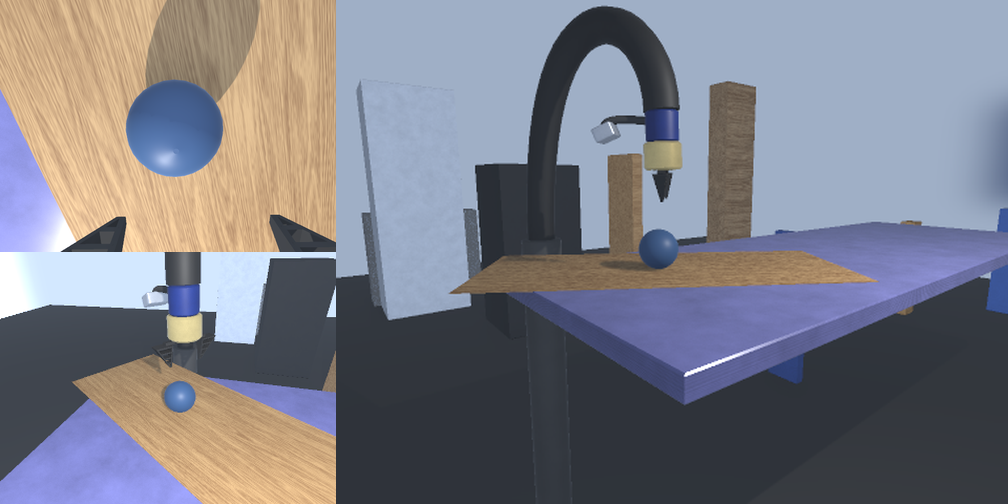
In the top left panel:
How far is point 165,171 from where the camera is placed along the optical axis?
0.611ft

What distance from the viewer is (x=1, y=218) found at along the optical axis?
284 millimetres

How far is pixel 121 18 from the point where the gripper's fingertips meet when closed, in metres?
0.156

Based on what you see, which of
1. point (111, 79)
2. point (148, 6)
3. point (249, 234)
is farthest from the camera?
point (249, 234)

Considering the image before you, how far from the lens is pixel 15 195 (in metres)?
0.273

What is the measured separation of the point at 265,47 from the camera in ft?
0.714

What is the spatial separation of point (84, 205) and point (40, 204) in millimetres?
45

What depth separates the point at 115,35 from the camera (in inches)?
8.38

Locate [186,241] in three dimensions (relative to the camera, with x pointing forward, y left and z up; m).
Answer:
(0.299, -0.020, -0.125)

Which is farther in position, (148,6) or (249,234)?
(249,234)

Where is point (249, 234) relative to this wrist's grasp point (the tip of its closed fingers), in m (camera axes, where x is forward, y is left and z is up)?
(0.166, -0.073, -0.073)

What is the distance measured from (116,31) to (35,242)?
9.47 inches

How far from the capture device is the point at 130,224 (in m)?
0.289

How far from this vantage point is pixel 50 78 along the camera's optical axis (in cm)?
22.6

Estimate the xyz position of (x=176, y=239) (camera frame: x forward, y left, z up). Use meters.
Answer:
(0.298, -0.009, -0.122)

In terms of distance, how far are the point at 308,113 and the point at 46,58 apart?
0.739ft

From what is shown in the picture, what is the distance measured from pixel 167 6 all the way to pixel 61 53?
9.1 cm

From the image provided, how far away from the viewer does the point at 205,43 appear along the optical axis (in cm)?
21.6

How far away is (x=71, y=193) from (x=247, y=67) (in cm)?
20.3

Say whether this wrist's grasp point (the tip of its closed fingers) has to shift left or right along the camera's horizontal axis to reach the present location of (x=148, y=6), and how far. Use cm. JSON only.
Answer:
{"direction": "left", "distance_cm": 2.8}

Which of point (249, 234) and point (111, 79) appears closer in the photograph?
point (111, 79)

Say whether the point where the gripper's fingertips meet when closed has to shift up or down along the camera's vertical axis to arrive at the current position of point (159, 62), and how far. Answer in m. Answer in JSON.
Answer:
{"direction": "up", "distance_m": 0.096}

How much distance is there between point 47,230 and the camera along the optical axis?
0.956 ft

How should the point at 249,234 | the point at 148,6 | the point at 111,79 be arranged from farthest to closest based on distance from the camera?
the point at 249,234
the point at 111,79
the point at 148,6

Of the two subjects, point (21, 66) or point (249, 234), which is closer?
point (21, 66)

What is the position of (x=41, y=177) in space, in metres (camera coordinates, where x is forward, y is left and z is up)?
(0.265, 0.122, -0.049)

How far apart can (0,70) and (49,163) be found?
0.091 m
